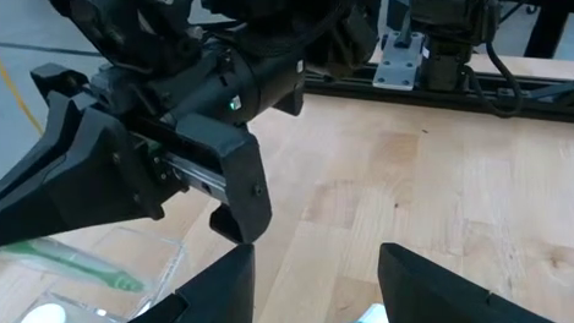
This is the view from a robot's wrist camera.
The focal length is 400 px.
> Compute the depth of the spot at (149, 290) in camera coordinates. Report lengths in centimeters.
about 30.5 cm
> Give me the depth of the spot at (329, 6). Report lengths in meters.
about 0.237 m
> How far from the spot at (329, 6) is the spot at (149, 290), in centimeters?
about 24.3 cm
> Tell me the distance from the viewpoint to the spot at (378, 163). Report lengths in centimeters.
about 41.6 cm
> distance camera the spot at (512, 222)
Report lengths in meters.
about 0.342 m
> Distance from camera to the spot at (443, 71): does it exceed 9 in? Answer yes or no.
yes
